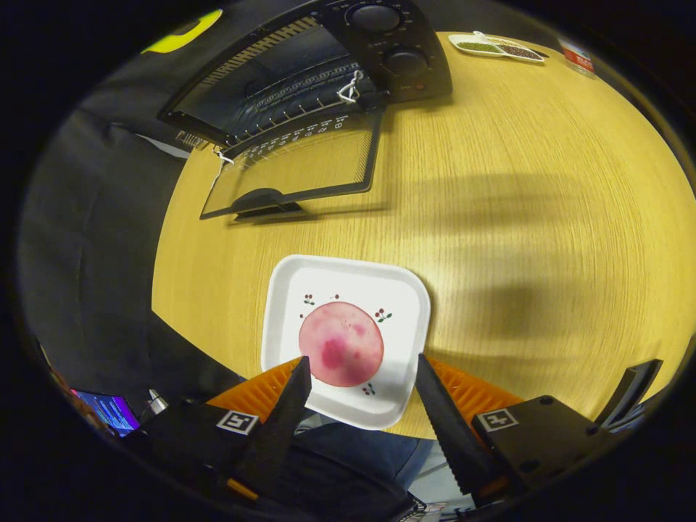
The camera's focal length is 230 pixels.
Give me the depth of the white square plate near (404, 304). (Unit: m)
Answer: 0.175
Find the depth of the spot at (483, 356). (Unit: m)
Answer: 0.142
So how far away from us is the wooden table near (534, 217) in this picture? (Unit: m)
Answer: 0.134
